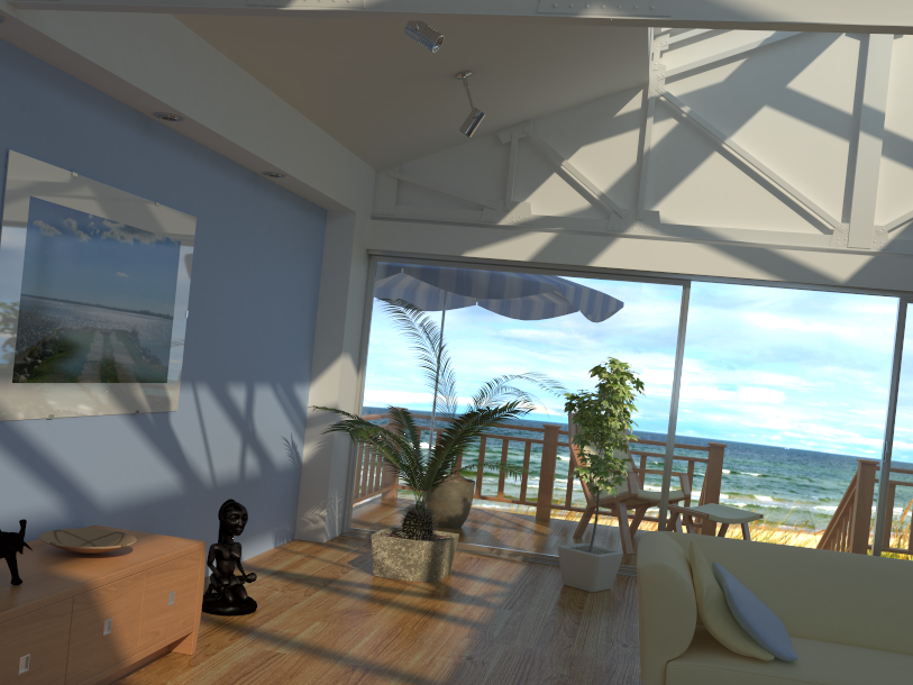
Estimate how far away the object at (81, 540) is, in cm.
362.1
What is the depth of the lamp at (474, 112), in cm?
554.7
